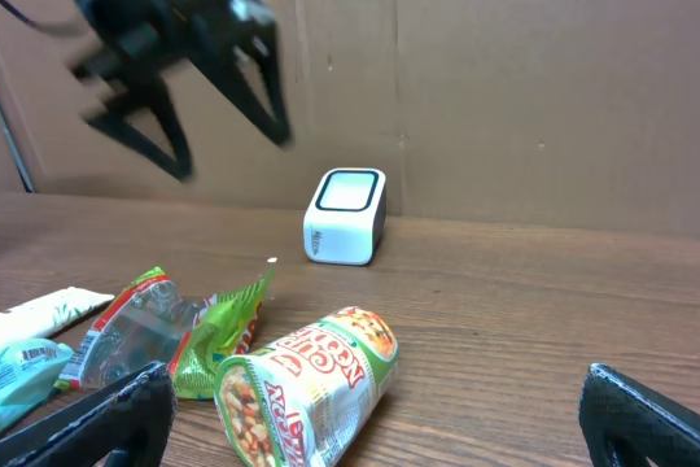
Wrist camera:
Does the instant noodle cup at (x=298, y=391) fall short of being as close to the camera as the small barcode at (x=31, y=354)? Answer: no
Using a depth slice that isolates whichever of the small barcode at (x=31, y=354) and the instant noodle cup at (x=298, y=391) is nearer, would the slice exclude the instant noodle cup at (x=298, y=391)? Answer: no
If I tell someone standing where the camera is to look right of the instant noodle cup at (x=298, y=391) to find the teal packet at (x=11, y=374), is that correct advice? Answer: no
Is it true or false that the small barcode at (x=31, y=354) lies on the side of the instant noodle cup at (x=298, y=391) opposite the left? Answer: false
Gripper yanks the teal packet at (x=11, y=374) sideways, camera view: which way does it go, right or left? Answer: right
